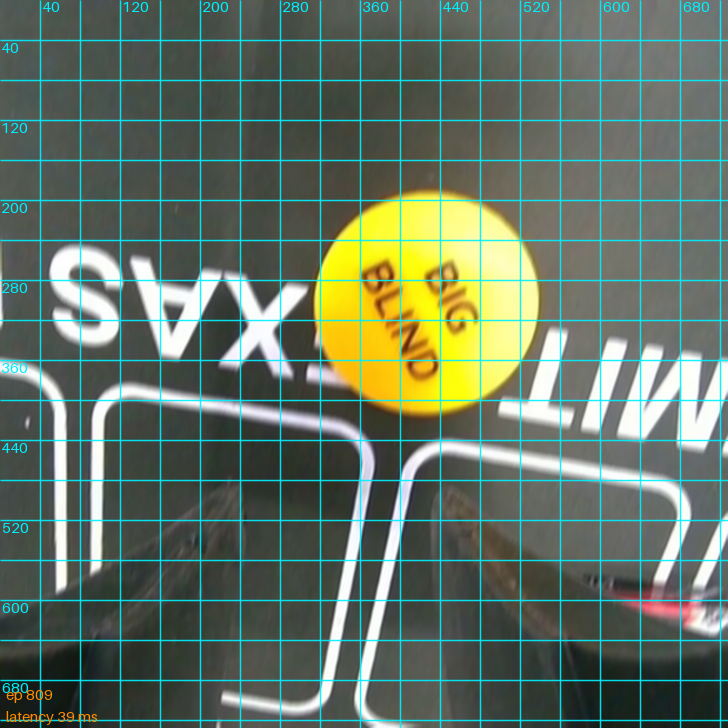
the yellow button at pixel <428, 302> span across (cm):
5
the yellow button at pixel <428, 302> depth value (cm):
15
